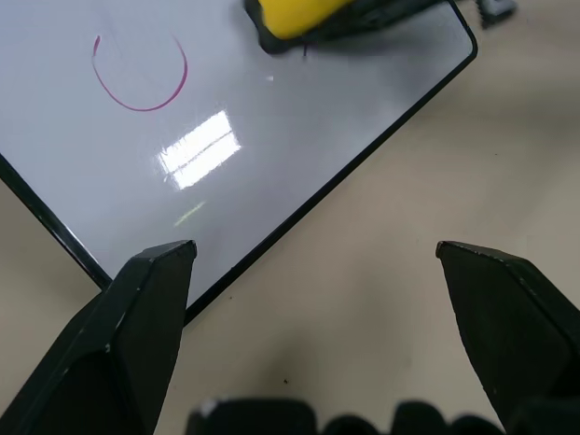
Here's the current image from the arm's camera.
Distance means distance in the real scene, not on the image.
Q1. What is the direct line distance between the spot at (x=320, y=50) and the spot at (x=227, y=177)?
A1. approx. 3.4 in

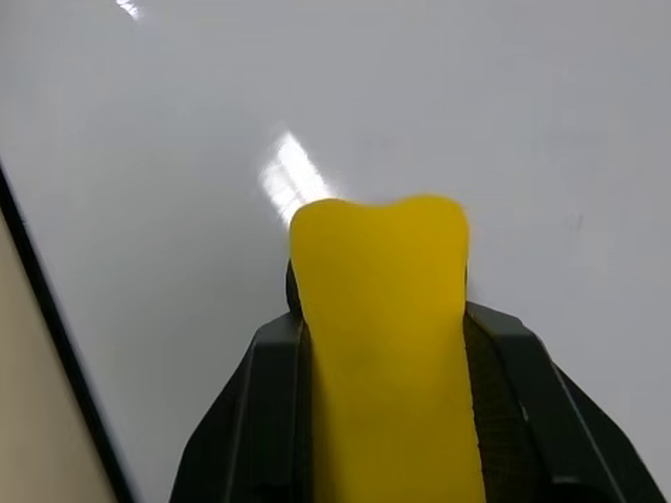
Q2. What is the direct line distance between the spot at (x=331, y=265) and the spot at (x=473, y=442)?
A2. approx. 1.4 in

